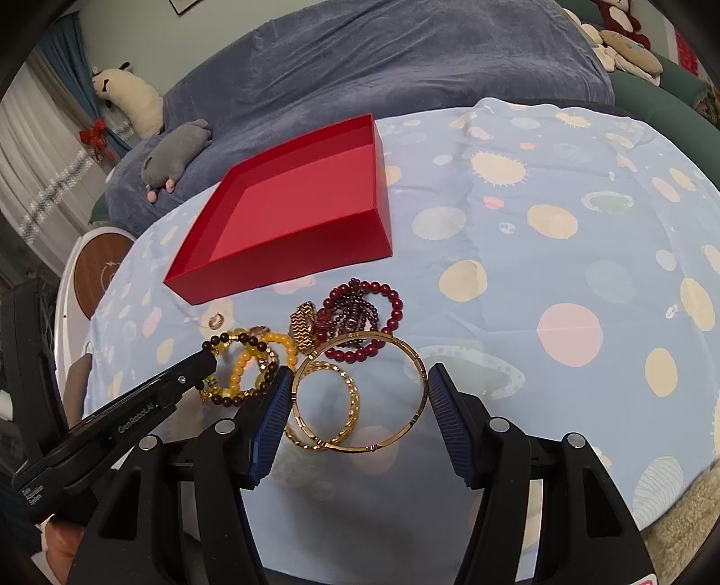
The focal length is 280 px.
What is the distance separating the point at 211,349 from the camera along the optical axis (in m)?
0.20

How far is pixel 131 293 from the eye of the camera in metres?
0.40

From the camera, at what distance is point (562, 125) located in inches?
10.38

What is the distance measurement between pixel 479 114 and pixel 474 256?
27.9 cm

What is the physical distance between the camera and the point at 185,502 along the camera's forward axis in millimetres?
149

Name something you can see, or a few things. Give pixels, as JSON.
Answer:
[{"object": "thin gold bangle", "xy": [360, 391]}, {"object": "gold chain bracelet", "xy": [328, 404]}]

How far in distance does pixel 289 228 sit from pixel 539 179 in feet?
0.90

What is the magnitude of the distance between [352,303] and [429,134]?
0.29m

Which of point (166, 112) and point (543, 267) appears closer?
point (543, 267)

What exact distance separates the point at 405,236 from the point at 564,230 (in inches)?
5.48

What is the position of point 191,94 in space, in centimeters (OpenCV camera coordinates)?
(-96.4, -118.4, 102.7)

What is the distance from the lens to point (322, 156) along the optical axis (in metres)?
0.37

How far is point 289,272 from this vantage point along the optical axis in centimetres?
23.9

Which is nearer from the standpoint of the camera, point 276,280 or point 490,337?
point 490,337

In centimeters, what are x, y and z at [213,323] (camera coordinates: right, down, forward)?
(-14.9, 2.1, 25.3)

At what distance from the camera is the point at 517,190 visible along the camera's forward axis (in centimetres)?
22.0

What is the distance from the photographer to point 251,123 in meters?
1.01

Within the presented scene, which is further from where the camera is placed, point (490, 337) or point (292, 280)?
point (292, 280)
